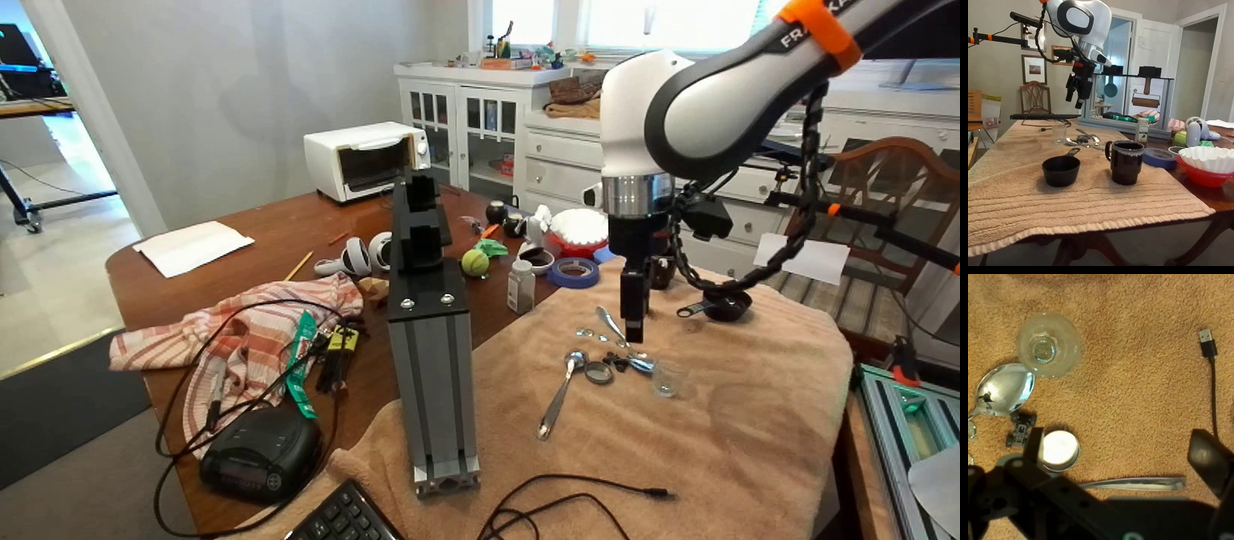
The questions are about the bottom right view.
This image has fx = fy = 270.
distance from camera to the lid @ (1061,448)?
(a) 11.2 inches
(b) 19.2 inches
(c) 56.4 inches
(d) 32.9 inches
(a)
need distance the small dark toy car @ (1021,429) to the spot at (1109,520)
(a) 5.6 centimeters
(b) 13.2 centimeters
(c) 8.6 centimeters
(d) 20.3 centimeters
(d)
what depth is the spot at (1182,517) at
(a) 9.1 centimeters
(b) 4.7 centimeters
(a)
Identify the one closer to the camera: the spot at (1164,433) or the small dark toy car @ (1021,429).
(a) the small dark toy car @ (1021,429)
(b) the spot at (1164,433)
(a)
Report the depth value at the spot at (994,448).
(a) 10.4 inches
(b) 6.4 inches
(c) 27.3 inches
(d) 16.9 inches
(a)
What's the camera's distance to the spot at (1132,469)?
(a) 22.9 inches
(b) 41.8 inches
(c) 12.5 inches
(c)
